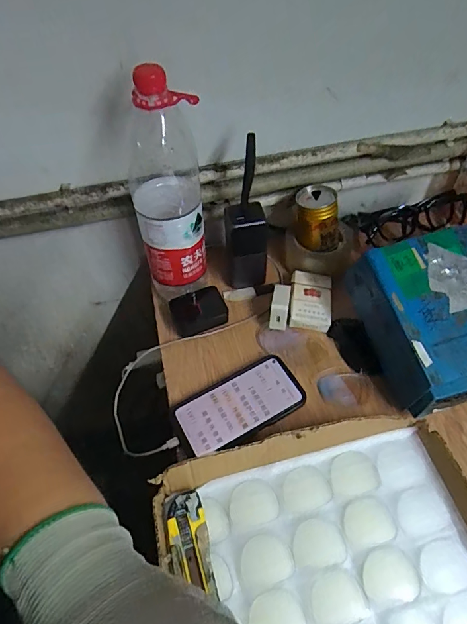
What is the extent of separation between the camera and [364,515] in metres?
0.433

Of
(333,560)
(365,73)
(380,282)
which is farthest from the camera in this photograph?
(365,73)

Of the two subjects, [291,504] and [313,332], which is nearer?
[291,504]

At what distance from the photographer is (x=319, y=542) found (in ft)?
1.381

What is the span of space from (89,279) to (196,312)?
24.3 centimetres

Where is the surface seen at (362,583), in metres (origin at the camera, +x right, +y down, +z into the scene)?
(0.126, 0.266, 0.401)

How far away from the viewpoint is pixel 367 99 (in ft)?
2.053

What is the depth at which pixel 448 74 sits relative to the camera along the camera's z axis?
2.011ft

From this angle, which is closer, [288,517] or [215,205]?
[288,517]

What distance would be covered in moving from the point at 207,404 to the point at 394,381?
0.233m

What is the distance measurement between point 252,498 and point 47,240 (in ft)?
1.524

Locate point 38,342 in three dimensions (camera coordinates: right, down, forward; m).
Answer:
(-0.394, 0.062, 0.823)

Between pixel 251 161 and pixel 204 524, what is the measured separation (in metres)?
0.431

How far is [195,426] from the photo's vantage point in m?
0.504

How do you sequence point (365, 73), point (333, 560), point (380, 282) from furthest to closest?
point (365, 73)
point (380, 282)
point (333, 560)

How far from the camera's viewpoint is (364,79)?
0.595 meters

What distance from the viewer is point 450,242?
51.7 cm

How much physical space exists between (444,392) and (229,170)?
1.309ft

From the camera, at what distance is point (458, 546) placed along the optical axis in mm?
414

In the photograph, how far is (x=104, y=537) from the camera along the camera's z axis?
0.207 m

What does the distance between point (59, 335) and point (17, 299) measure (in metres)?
0.133

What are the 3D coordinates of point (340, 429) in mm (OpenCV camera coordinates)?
(122, 133, 462)
